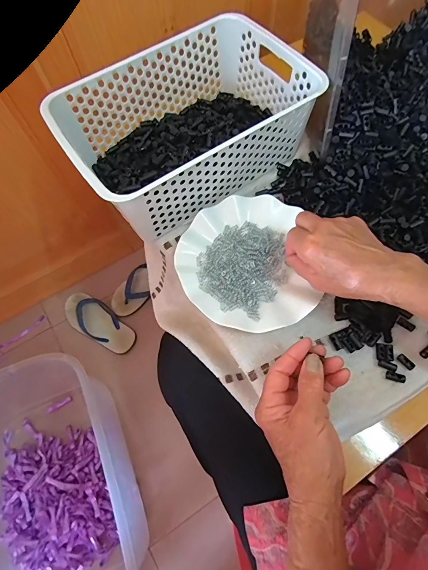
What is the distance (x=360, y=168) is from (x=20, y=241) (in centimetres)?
72.4

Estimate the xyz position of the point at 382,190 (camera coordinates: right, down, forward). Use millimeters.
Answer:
(221, -124, 417)

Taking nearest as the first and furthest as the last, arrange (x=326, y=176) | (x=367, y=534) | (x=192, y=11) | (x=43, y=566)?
1. (x=367, y=534)
2. (x=326, y=176)
3. (x=192, y=11)
4. (x=43, y=566)

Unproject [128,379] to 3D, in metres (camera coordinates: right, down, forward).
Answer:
(-0.229, 0.253, 0.849)

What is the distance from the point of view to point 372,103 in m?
0.396

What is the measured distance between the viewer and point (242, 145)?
1.223 feet

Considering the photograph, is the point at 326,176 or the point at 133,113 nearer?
the point at 326,176

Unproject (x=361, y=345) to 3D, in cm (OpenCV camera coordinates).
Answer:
(16.8, 6.9, 36.1)

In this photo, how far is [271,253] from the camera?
410 mm

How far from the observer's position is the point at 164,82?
46.1cm

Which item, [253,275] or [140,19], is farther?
[140,19]

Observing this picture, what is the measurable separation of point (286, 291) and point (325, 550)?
0.246m

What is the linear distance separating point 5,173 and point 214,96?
0.398 metres

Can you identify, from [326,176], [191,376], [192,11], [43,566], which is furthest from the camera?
[43,566]

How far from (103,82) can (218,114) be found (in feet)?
0.570

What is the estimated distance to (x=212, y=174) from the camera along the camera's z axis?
383 millimetres

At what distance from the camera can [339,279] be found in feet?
1.035

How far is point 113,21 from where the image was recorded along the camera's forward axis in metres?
0.489

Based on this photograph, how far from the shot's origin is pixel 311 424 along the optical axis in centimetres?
27.1

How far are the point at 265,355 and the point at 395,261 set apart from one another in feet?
0.549

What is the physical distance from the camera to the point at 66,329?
2.901 feet

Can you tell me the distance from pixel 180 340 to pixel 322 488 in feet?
0.847

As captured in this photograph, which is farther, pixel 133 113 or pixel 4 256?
pixel 4 256
